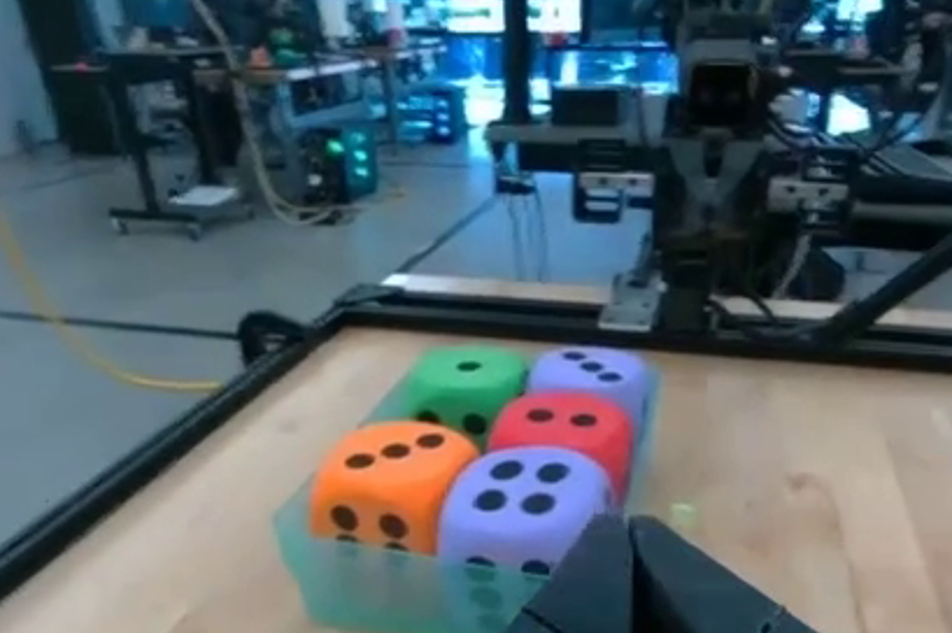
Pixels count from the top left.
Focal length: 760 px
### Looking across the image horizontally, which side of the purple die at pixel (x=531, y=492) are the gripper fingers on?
right

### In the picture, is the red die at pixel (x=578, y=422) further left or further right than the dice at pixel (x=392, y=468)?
right

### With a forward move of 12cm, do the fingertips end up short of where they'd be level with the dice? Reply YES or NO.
YES

